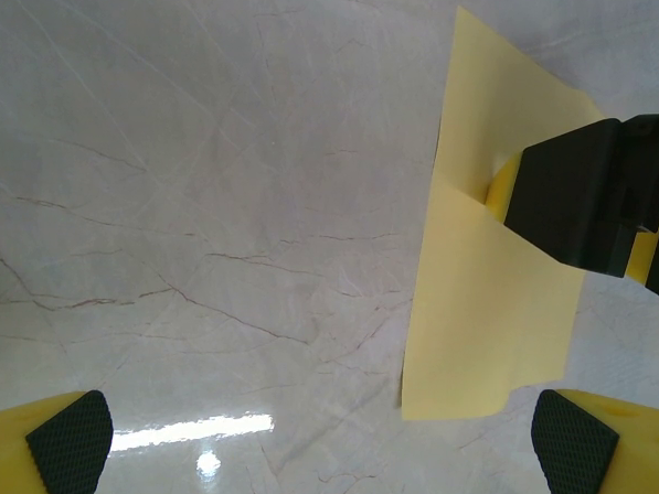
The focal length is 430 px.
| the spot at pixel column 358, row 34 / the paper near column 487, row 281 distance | 150 mm |
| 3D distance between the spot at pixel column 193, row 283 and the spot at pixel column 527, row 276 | 217 mm |
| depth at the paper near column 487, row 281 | 245 mm |
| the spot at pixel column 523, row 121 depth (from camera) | 251 mm |
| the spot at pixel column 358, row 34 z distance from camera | 167 mm |
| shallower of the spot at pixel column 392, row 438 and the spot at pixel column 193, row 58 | the spot at pixel column 193, row 58 |
